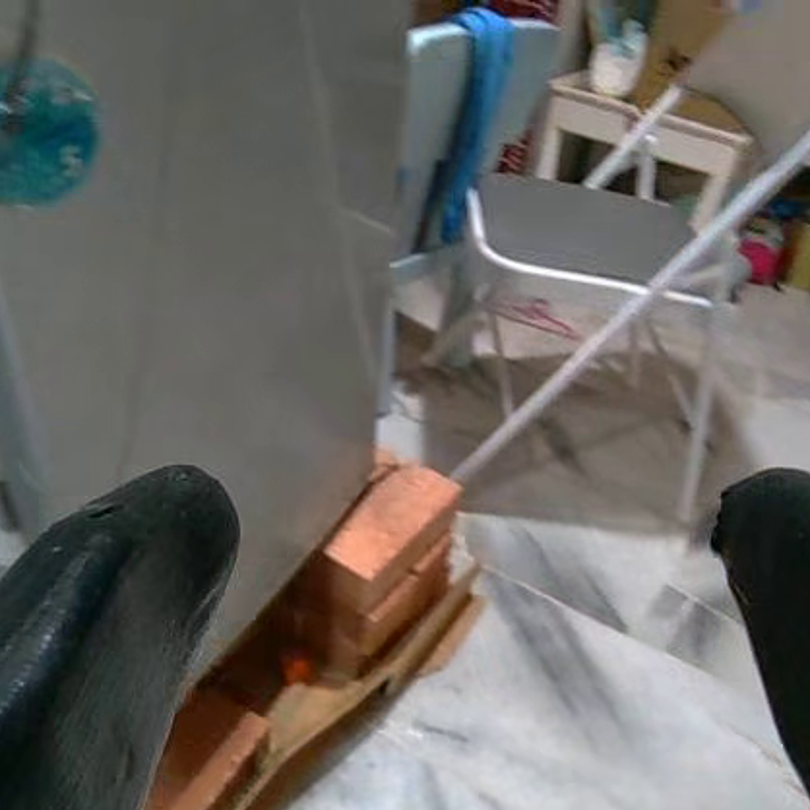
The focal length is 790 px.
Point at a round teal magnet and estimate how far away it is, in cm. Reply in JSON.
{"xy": [26, 128], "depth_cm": 35.7}
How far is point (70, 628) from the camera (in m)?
0.064
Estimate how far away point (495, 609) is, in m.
1.070
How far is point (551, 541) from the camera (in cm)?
118.2
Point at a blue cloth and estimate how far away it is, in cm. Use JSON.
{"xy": [473, 88], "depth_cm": 109.6}
